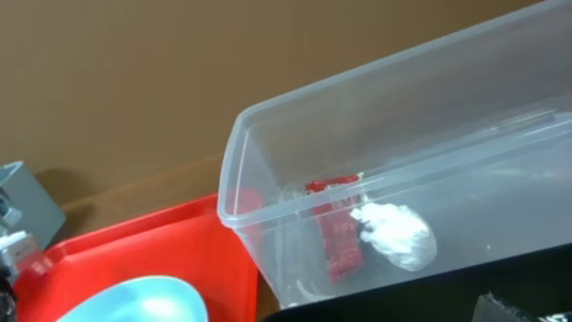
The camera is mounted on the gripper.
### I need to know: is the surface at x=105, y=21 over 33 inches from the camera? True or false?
False.

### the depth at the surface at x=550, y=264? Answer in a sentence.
I'd say 10.8 inches.

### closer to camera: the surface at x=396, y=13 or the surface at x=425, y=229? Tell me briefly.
Looks like the surface at x=425, y=229.

